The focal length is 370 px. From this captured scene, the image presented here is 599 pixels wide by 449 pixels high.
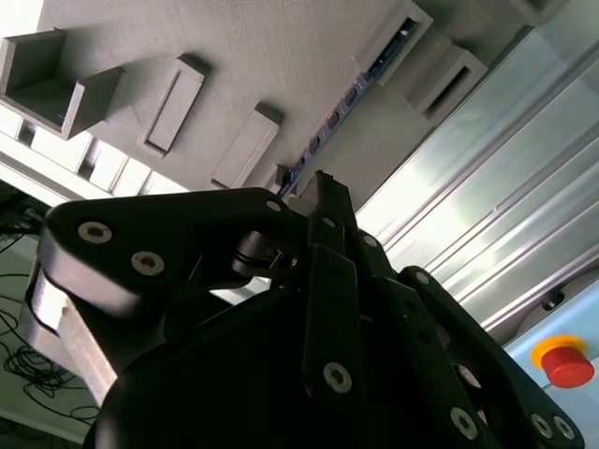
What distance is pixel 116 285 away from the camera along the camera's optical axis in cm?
6.7

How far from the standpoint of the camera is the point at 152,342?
7.0cm

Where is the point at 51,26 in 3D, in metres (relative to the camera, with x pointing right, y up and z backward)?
(-0.130, 0.103, -0.193)

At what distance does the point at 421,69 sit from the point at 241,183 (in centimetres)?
12.1

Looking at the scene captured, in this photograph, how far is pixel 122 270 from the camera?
6.9 centimetres

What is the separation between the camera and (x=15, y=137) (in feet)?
0.769

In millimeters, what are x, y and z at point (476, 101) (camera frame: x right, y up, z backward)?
(102, 69, -210)

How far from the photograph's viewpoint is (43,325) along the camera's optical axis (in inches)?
3.03

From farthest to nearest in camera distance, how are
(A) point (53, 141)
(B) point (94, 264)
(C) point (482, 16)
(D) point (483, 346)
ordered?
(A) point (53, 141) > (C) point (482, 16) > (D) point (483, 346) > (B) point (94, 264)

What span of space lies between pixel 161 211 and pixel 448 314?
0.083 m

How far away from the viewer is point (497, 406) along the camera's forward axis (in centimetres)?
8.6

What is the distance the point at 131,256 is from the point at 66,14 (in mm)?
184

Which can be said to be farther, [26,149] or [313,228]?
[26,149]

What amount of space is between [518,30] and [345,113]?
0.100 metres

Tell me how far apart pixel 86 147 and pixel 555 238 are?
32.3 cm

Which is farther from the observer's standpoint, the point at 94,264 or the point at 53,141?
the point at 53,141

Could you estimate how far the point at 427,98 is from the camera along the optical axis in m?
0.185

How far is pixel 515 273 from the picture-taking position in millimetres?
274

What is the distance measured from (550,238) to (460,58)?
15.8 cm

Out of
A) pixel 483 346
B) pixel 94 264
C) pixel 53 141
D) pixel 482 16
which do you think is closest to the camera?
pixel 94 264

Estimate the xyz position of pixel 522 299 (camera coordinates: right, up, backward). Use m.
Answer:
(0.175, -0.061, -0.286)

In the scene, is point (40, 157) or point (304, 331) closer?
point (304, 331)

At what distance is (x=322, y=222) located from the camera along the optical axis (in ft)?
0.393
